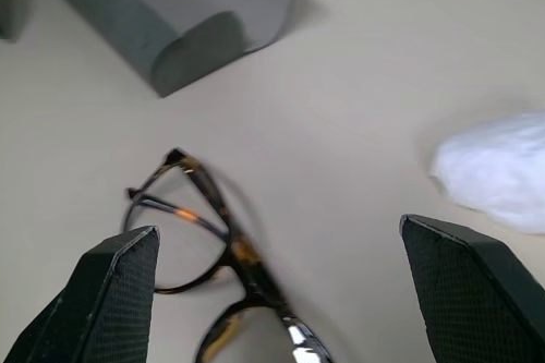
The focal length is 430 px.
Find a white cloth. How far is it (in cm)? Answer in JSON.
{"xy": [520, 169], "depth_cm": 16.8}
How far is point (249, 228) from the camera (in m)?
0.173
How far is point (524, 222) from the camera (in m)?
0.173
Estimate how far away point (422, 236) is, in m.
0.093
